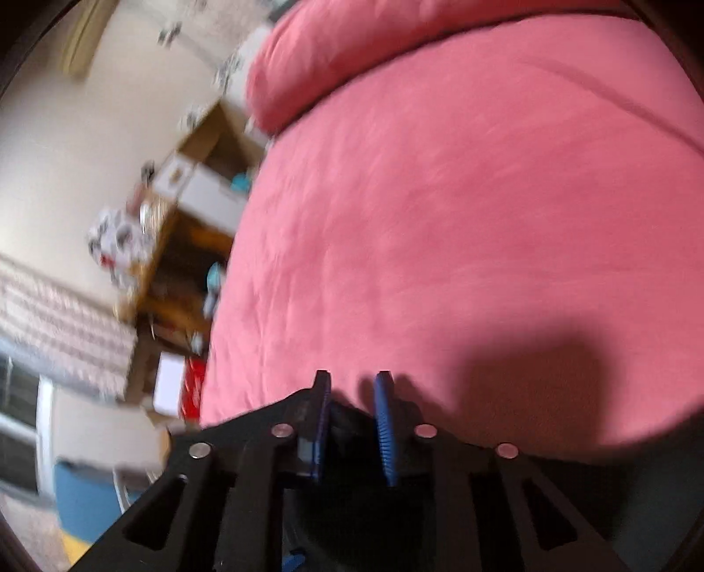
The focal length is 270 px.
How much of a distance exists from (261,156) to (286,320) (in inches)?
82.78

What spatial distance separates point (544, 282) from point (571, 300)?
0.016m

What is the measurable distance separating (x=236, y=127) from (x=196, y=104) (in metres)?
0.394

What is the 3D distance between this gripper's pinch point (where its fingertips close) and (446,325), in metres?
0.055

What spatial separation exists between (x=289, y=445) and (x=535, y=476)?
7.5 centimetres

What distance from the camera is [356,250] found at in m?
0.192

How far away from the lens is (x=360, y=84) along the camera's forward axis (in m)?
0.330

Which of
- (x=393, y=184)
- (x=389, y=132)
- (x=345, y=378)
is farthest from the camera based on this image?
(x=389, y=132)

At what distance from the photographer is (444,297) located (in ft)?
0.447

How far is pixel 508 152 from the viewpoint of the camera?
0.433 feet

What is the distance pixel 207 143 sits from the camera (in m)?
1.439

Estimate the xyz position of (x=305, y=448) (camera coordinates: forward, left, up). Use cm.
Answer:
(7.4, 1.3, -4.3)

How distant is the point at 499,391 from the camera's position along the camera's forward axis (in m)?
0.102

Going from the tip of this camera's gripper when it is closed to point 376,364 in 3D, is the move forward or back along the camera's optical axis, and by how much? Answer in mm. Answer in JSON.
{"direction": "forward", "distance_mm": 21}

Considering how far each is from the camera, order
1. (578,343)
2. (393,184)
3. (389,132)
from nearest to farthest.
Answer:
(578,343) → (393,184) → (389,132)

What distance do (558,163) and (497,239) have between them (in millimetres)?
68

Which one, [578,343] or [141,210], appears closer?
[578,343]

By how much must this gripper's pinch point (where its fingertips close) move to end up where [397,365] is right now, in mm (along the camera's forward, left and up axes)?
(12, -25, 5)

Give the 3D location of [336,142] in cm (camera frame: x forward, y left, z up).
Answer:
(28.5, 1.6, 19.9)

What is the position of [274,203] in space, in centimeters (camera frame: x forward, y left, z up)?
(34.7, 10.4, 14.4)

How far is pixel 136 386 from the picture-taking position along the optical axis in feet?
3.551

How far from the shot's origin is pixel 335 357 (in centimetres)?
17.2

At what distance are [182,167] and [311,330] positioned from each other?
1479 mm

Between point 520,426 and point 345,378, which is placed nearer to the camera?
point 520,426

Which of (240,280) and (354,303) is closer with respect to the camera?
(354,303)

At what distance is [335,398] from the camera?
161mm

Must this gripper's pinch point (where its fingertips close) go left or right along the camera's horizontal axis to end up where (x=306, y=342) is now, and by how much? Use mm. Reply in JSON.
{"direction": "left", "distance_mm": 33}
